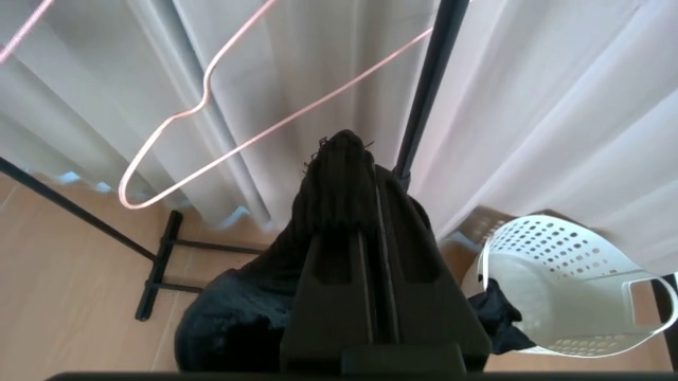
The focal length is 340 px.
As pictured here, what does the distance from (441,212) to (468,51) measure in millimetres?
629

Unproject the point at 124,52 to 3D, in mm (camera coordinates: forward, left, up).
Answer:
(655, 406, 271)

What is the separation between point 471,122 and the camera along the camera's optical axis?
685 mm

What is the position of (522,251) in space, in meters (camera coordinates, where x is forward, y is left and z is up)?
(1.227, -0.682, -0.215)

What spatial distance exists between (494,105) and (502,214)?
54.6cm

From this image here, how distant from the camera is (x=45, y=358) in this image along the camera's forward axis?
3.721ft

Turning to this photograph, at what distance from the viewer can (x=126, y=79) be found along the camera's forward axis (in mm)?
708

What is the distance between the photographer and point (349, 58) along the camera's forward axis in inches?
23.93

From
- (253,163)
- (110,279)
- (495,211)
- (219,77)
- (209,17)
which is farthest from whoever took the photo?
(110,279)

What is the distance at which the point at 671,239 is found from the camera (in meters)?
0.95

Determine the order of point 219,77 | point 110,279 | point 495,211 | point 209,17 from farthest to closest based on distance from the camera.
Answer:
1. point 110,279
2. point 495,211
3. point 219,77
4. point 209,17

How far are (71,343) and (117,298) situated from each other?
18.5 centimetres

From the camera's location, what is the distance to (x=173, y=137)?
0.89m

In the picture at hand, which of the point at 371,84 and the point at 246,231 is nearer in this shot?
the point at 371,84

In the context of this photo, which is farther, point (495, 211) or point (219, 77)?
point (495, 211)

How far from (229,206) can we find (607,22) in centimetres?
118.5

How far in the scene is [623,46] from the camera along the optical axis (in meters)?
0.45

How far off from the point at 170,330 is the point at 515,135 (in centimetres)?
121.5

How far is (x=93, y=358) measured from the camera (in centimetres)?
113.6

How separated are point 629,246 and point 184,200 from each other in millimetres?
1550

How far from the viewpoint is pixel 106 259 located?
1.30 metres

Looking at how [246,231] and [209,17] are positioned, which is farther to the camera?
[246,231]

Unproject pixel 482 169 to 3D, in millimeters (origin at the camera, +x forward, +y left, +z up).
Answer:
(786, -342, 51)
